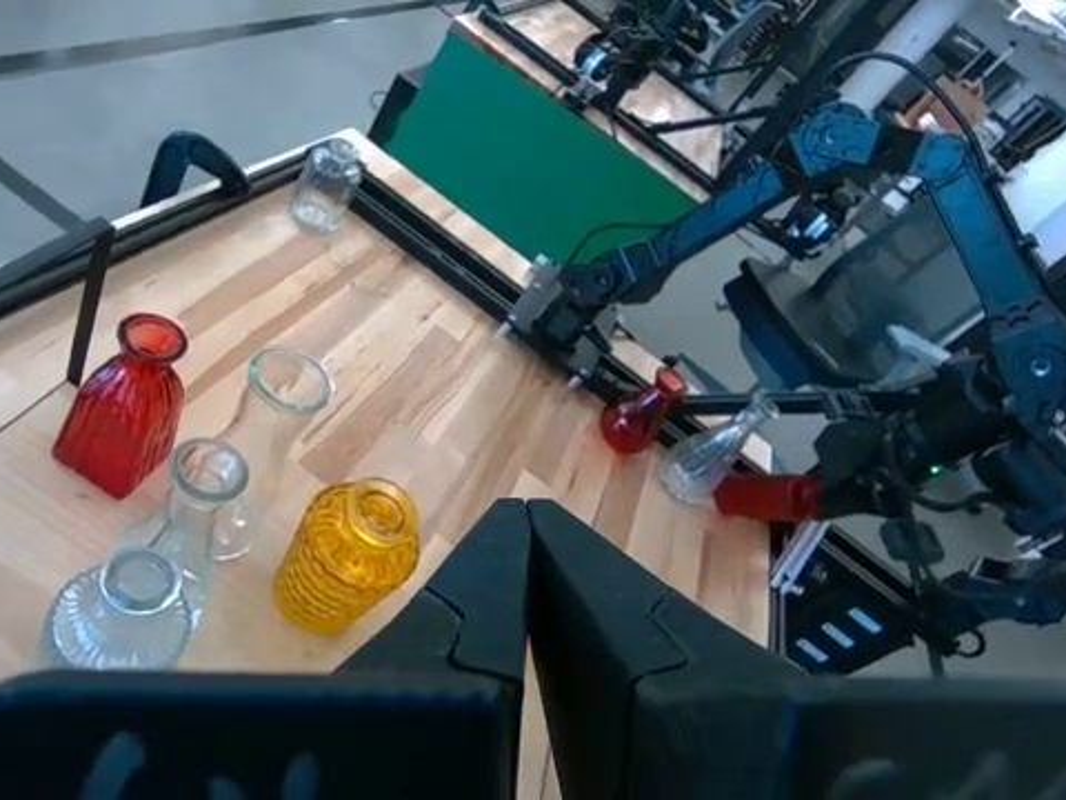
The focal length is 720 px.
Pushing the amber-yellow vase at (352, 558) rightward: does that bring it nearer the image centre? yes
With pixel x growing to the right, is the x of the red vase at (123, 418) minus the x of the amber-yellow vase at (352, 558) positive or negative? negative
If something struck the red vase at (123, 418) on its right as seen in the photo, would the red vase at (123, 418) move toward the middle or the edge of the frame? the edge
